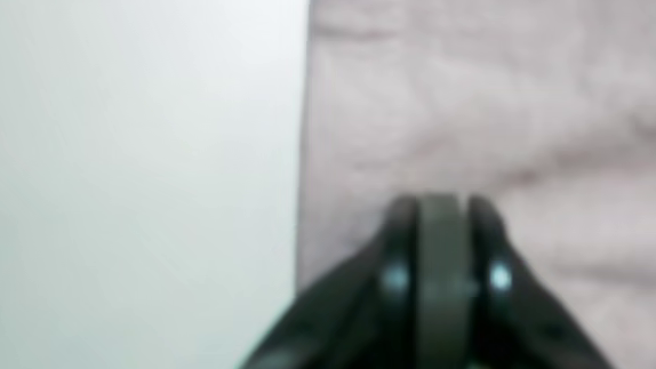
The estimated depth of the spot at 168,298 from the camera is 11.3 centimeters.
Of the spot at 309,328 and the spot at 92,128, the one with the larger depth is the spot at 92,128.
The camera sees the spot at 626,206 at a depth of 12.4 centimeters.
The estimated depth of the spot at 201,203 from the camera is 11.5 centimeters.
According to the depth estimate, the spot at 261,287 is 11.4 centimeters from the camera.
